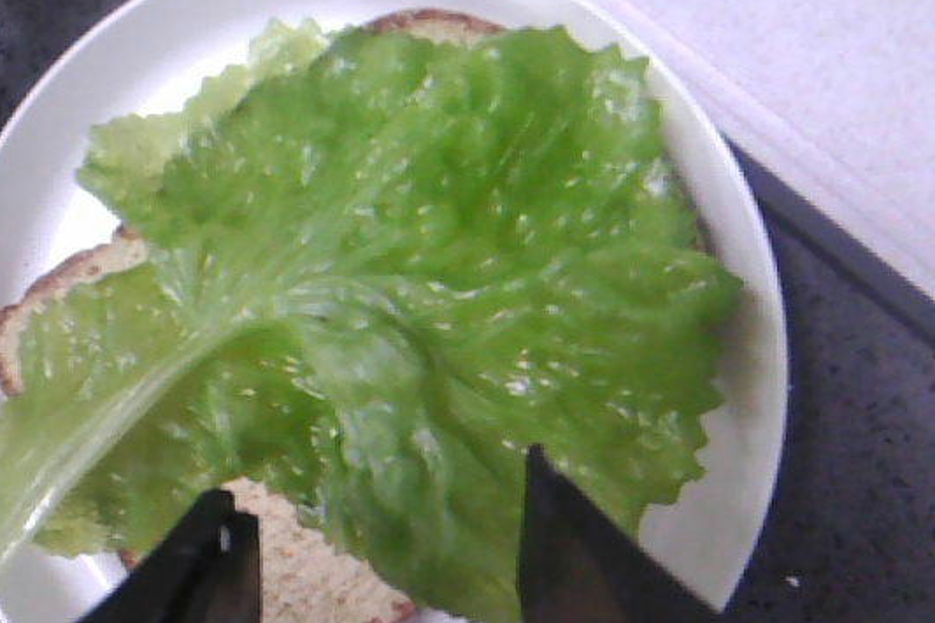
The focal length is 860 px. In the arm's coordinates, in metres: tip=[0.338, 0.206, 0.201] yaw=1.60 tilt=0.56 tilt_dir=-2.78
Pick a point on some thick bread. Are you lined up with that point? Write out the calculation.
Thick bread: pixel (328, 616)
Where the gripper would land: (423, 531)
Error right in the picture ≈ -0.026 m
Error up in the picture ≈ -0.019 m
Picture right, in the arm's axes = (cos(yaw), sin(yaw)) = (cos(1.60), sin(1.60)) = (-0.029, 1.000)
Picture up, in the arm's axes = (-sin(yaw), cos(yaw)) = (-1.000, -0.029)
Move = error right * picture right + error up * picture up = -0.026 * (-0.029, 1.000) + (-0.019) * (-1.000, -0.029) = (0.020, -0.025) m
New position = tip + move = (0.338, 0.206) + (0.020, -0.025) = (0.358, 0.181) m
Distance to move = sqrt(0.020^2 + (-0.025)^2) = 0.032 m
Lined up (within 0.02 m)? 0.032 >= 0.02, so no
